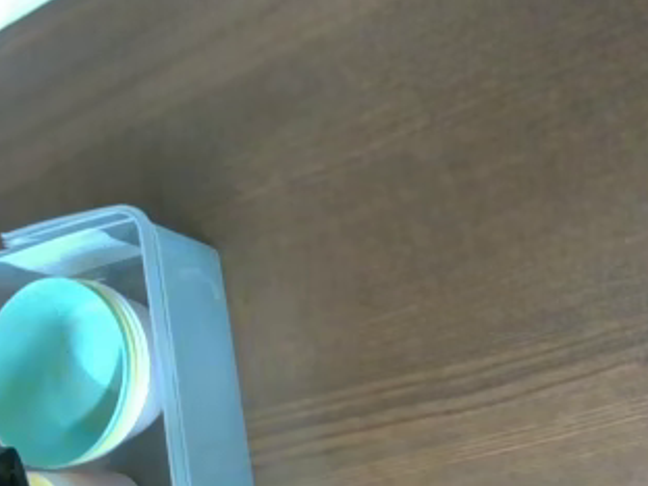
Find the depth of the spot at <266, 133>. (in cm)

48.3 centimeters

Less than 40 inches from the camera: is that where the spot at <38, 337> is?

yes

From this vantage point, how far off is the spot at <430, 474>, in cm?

40.1 centimeters

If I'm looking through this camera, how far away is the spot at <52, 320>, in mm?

474 millimeters

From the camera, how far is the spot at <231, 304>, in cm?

47.3 centimeters

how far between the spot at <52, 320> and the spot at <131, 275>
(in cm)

6.1 centimeters

